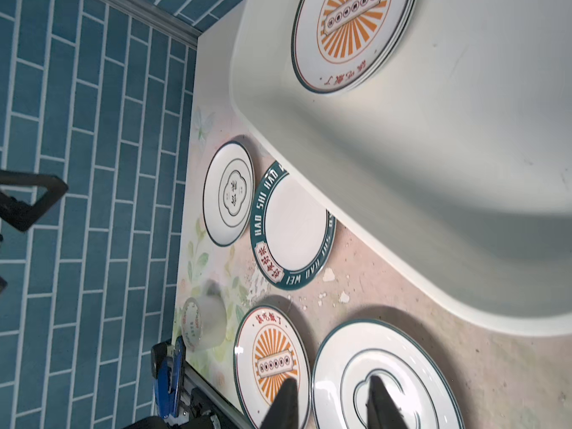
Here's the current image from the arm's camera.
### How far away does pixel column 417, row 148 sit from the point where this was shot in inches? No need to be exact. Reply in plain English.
About 11 inches.

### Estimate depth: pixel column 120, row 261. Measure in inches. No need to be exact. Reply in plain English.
28 inches from the camera.

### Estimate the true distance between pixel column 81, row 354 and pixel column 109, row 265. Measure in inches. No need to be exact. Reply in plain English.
roughly 7 inches

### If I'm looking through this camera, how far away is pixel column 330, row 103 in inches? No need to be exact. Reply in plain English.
15 inches, roughly.

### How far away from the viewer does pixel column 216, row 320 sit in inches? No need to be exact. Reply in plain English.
It's 21 inches away.

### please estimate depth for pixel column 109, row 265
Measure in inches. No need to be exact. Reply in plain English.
It's 28 inches away.

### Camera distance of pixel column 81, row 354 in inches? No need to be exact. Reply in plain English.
It's about 27 inches away.

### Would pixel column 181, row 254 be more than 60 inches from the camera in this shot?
No.

